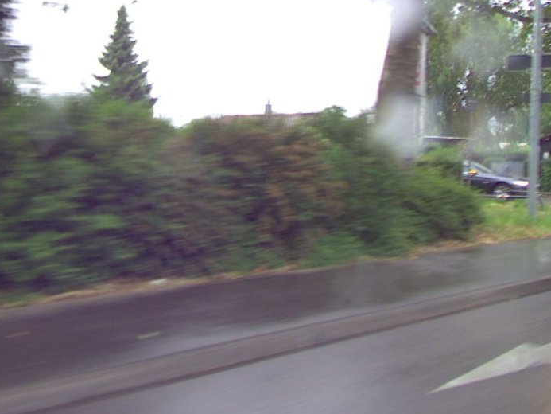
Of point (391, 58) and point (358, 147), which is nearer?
point (358, 147)

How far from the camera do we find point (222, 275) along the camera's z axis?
962 centimetres

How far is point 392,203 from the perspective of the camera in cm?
1251

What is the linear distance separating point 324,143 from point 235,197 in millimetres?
1760

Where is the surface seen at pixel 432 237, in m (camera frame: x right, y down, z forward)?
(2.55, 0.47, 14.01)

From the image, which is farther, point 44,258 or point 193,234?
point 193,234

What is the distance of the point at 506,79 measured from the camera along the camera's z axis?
157ft

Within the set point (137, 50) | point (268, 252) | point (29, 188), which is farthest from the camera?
point (137, 50)

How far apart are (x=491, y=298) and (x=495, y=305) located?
16.7 inches

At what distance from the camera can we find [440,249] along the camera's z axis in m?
13.3

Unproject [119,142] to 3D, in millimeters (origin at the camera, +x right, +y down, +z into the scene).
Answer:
(-1696, -678, 8461)

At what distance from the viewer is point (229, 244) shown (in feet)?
33.0

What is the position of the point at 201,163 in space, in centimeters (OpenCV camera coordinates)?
(-96, -53, 1014)

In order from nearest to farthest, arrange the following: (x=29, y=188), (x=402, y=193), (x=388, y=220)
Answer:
(x=29, y=188) < (x=388, y=220) < (x=402, y=193)

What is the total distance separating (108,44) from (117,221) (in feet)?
141

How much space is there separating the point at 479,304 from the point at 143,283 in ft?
12.3

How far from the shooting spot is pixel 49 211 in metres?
7.38

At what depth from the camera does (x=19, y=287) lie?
7531 millimetres

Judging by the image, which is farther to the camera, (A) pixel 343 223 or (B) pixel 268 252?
(A) pixel 343 223

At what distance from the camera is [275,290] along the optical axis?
881 cm

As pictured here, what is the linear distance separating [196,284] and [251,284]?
131cm

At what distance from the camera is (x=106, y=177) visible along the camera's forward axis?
27.6 feet

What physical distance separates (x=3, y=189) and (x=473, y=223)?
9868mm
